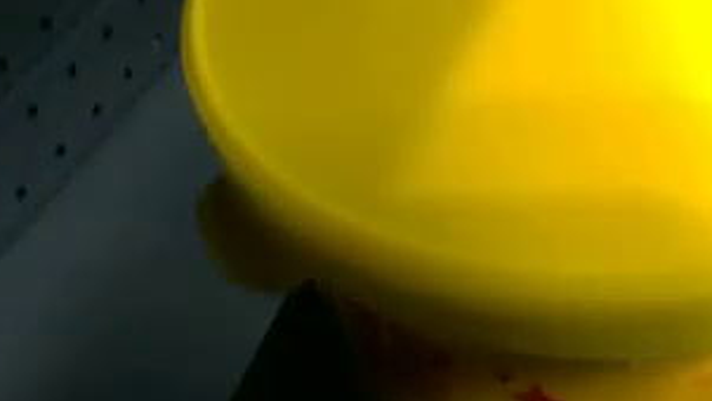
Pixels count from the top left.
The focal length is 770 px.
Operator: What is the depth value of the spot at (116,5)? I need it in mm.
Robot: 381
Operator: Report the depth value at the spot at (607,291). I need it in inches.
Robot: 1.9
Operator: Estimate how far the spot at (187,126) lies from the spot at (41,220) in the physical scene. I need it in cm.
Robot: 7.5
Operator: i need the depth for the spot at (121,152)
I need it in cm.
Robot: 38.2
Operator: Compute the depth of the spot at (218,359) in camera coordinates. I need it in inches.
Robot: 11.9
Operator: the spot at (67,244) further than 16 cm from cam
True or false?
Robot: True
